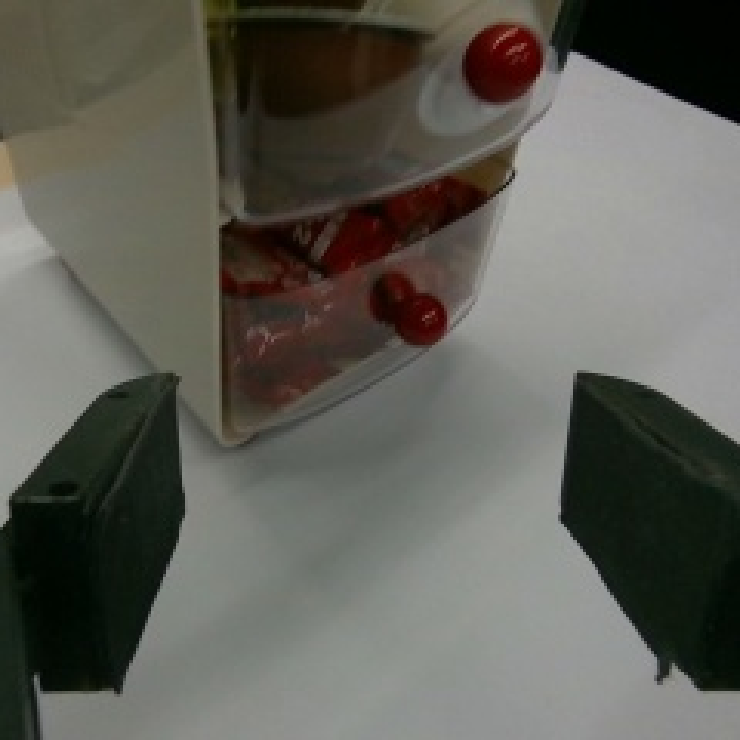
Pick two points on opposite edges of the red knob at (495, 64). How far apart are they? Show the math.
Physical size ≈ 1.8 cm
Endpoints: (464, 64), (541, 64)
Size in the image = 541 − 464 = 77 px
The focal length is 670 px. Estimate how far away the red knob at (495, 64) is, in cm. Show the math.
Distance from the camera = focal length × physical size ÷ size in the image = 670 × 1.8 ÷ 77 = 15.7 cm
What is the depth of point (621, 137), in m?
0.442
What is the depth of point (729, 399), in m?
0.278
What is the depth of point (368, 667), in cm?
19.2
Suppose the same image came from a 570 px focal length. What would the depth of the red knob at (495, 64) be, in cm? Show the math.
Distance from the camera = focal length × physical size ÷ size in the image = 570 × 1.8 ÷ 77 = 13.3 cm
